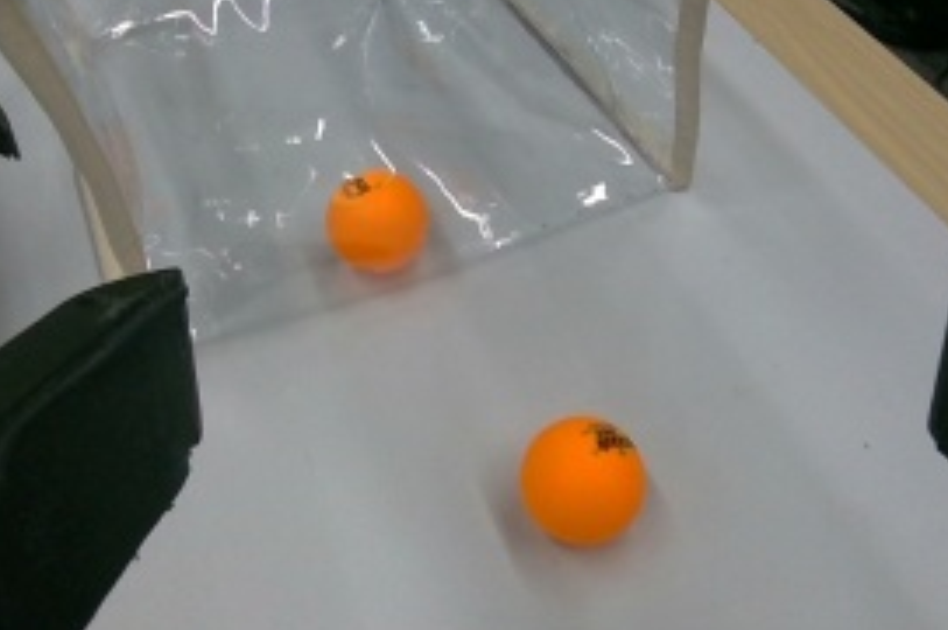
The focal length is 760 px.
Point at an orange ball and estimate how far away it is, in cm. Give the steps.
Location: (585, 481)
Opposite edges: (584, 414), (584, 544)
Apparent size = 544 − 414 = 130 px
Actual size ≈ 3.9 cm
Distance = focal length × actual size ÷ apparent size = 760 × 3.9 ÷ 130 = 22.8 cm
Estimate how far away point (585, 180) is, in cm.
35.2
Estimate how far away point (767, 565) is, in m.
0.25
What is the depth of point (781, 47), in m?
0.46
